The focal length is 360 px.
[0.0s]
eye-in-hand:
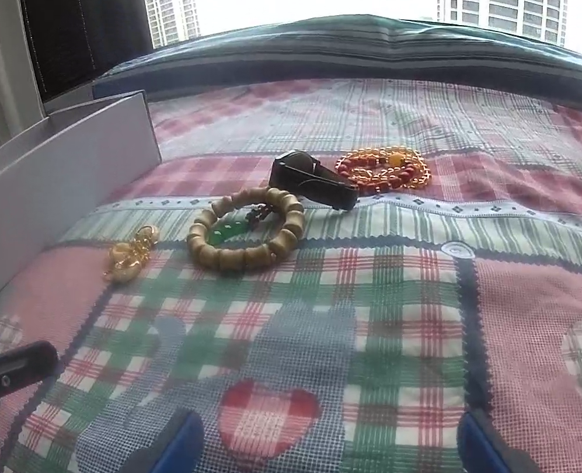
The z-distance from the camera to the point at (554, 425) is 11 cm.
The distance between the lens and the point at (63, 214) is 33 cm.
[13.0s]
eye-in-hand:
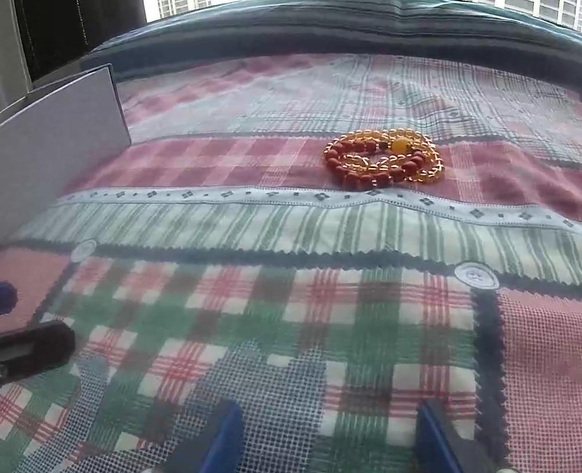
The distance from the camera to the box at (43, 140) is 28 cm.
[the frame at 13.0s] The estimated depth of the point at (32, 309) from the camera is 19 cm.
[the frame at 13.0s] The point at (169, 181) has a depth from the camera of 28 cm.
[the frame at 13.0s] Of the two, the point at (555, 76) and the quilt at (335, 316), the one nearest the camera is the quilt at (335, 316).
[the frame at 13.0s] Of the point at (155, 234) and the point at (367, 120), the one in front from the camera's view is the point at (155, 234).
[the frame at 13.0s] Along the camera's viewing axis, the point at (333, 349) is 14 cm out.
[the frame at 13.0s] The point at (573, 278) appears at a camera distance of 15 cm.
